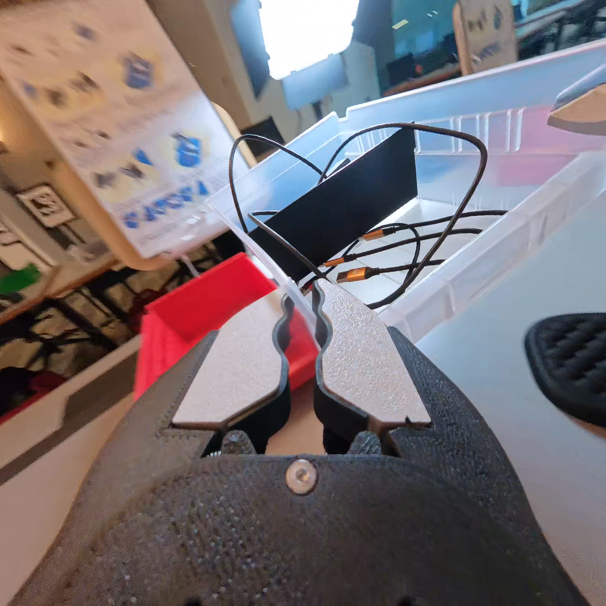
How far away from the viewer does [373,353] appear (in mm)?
84

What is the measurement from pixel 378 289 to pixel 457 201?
0.119 metres

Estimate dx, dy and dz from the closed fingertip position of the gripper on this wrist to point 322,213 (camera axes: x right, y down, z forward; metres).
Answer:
(0.018, -0.072, 0.087)

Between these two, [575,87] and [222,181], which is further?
[222,181]

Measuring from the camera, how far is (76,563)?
40 mm

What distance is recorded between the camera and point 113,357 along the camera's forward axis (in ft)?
1.923

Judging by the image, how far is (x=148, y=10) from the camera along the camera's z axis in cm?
48.8

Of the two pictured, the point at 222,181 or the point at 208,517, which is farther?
the point at 222,181

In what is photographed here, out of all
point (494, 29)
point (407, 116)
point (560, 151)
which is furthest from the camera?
point (494, 29)

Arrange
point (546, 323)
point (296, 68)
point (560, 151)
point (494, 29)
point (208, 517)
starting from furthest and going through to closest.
point (494, 29) → point (296, 68) → point (546, 323) → point (560, 151) → point (208, 517)

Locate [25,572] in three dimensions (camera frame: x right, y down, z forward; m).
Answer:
(-0.317, 0.308, 0.290)

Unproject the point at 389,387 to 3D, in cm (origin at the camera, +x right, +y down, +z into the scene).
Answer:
(2.5, 2.4, 7.2)

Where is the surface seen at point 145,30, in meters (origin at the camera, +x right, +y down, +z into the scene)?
(-0.300, -0.519, 0.485)

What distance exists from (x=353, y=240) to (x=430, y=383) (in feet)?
0.672

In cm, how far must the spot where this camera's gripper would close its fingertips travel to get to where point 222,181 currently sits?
49.2

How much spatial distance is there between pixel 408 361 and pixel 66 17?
0.776m

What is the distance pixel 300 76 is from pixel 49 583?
883 mm

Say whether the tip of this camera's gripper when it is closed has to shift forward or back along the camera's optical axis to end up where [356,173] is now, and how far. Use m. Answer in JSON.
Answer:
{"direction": "forward", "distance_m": 0.083}

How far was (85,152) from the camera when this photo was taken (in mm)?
450

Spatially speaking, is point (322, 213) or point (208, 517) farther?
point (322, 213)

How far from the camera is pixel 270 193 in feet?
1.117

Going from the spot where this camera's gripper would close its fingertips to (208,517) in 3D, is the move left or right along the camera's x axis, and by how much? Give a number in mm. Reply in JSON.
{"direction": "left", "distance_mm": 16}

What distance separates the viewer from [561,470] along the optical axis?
0.206m

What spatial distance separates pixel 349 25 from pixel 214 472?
871 millimetres

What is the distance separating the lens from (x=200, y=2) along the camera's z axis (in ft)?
11.728

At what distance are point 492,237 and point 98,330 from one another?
228.9cm

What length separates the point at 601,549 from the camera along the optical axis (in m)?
0.172
